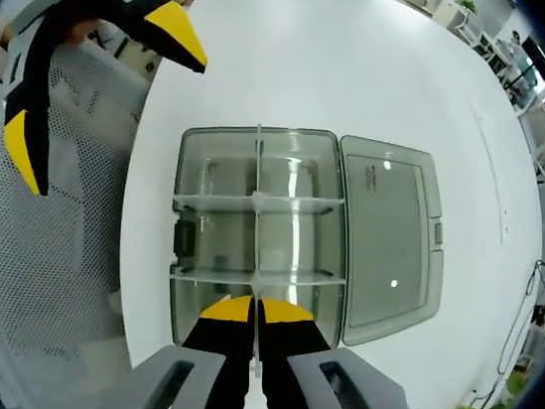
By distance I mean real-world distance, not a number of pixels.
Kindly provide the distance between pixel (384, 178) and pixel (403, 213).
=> 3.6 centimeters.
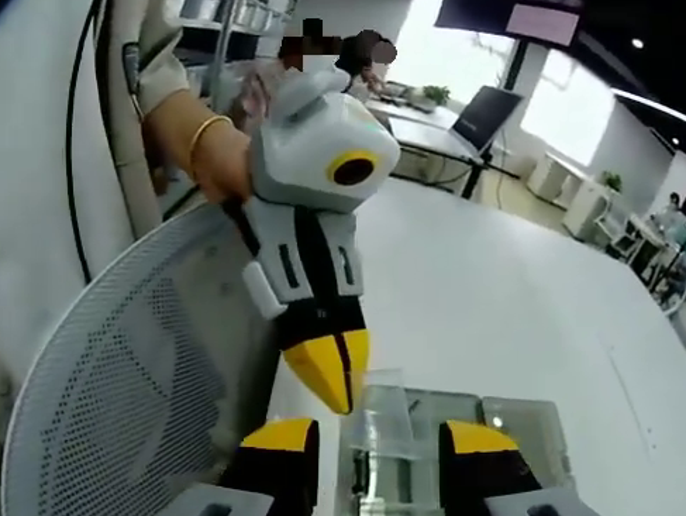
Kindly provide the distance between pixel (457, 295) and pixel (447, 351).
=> 11.9 centimeters.
